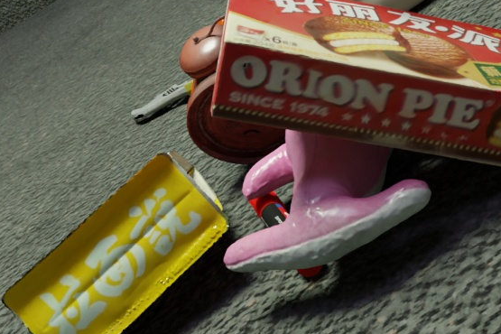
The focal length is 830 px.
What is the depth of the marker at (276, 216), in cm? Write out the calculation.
Edges: (260, 196), (317, 277)
Actual span across the view ~ 7.9 cm
Span in the image = sqrt((317 - 260)**2 + (277 - 196)**2) = 99 px
Depth = focal length * actual span / span in the image = 830 * 7.9 / 99 = 66.2 cm
